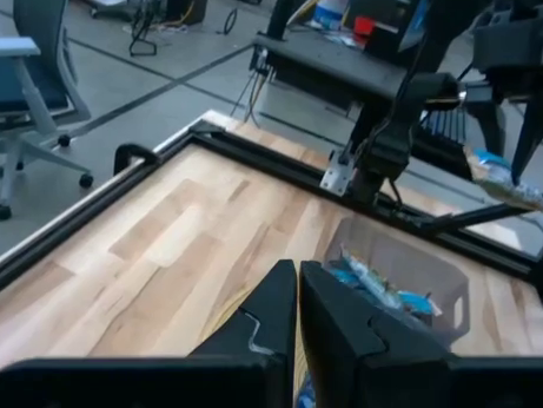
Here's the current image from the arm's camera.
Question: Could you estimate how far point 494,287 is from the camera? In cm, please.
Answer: about 68.2 centimetres

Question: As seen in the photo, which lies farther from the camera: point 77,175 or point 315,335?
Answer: point 77,175

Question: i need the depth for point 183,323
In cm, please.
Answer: about 45.6 centimetres

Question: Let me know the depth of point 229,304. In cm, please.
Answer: about 49.7 centimetres

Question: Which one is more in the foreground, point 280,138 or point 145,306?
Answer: point 145,306

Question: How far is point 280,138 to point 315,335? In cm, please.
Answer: about 84.7 centimetres

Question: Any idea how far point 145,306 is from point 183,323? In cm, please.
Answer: about 5.2 centimetres

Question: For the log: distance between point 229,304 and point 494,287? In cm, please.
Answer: about 48.9 centimetres

